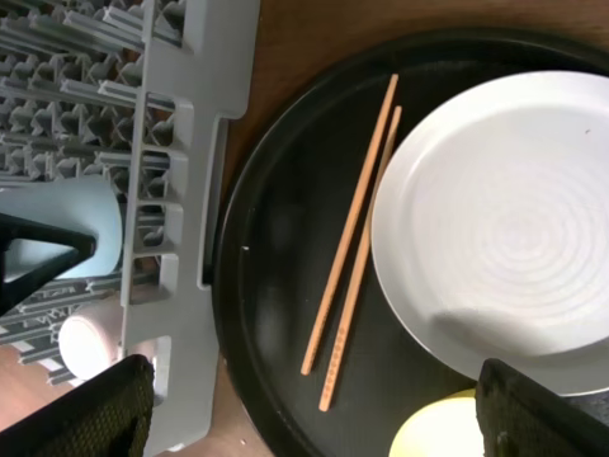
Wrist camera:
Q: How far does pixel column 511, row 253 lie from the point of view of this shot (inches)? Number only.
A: 10.1
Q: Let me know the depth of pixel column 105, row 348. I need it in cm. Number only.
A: 31.9
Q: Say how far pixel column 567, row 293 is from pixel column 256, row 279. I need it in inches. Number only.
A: 9.2
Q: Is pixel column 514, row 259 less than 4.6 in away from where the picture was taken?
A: No
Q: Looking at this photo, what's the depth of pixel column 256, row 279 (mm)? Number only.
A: 364
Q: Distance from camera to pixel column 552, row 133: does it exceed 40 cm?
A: No
